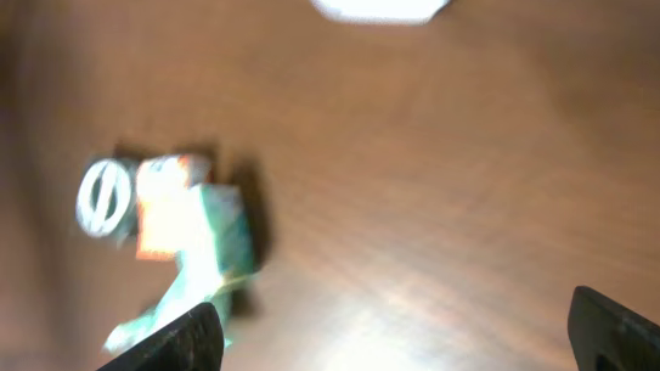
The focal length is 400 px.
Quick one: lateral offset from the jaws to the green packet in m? 0.125 to the left
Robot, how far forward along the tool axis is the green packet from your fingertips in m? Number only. 0.164
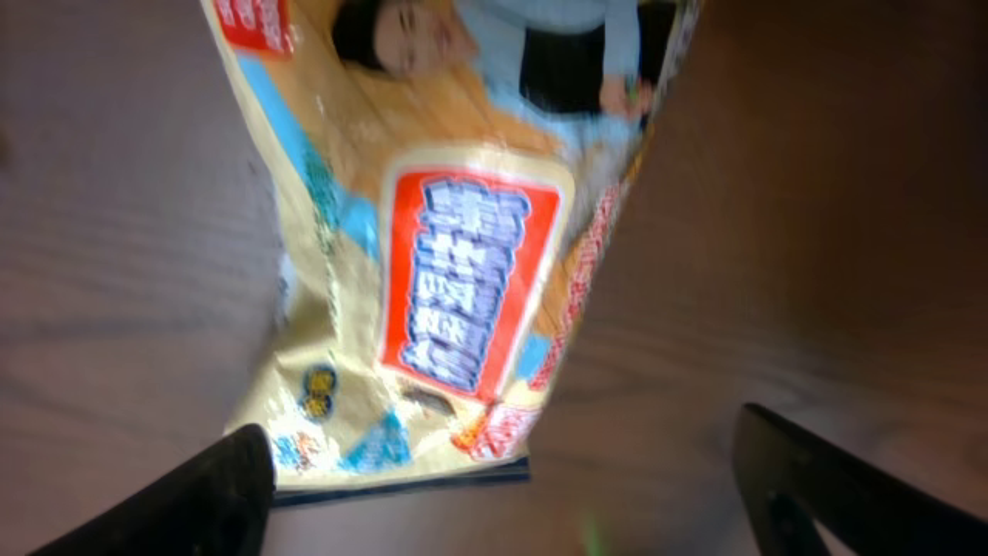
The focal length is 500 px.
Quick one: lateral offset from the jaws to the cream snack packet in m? 0.009 to the left
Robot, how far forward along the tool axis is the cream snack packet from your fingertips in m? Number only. 0.049
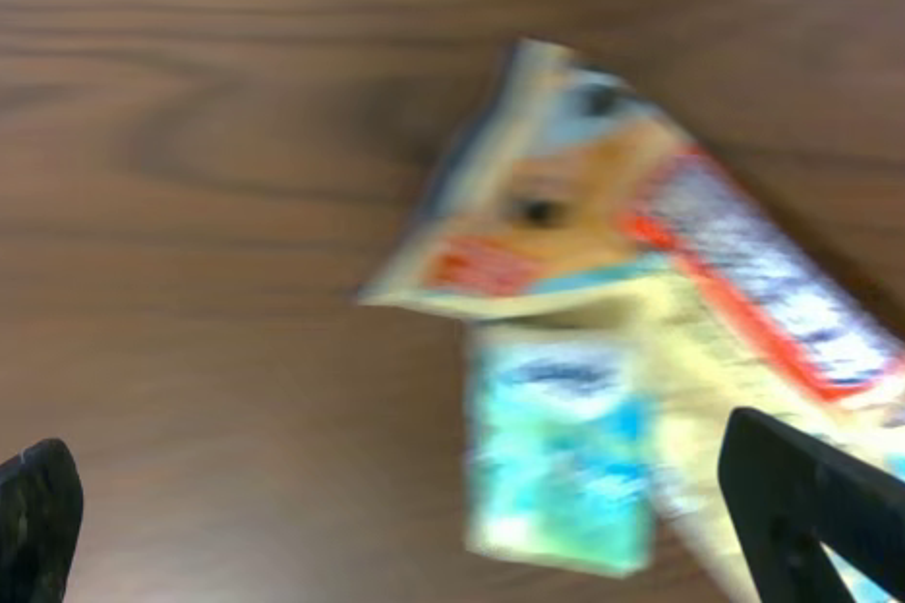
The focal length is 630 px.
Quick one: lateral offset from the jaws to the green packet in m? 0.066 to the right
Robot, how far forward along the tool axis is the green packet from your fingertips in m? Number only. 0.122
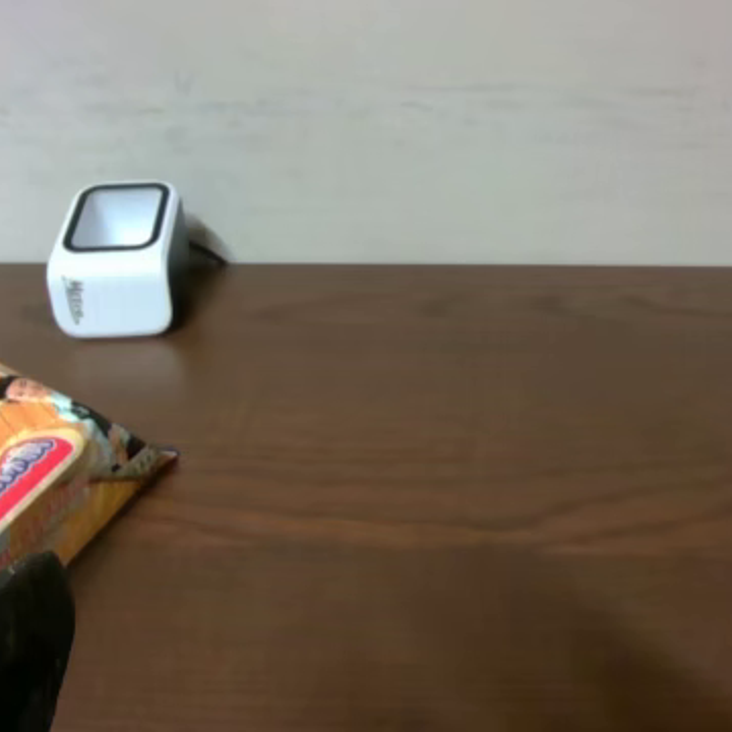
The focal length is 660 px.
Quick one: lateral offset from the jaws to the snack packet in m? 0.164 to the left
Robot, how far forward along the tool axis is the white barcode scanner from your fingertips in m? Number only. 0.380
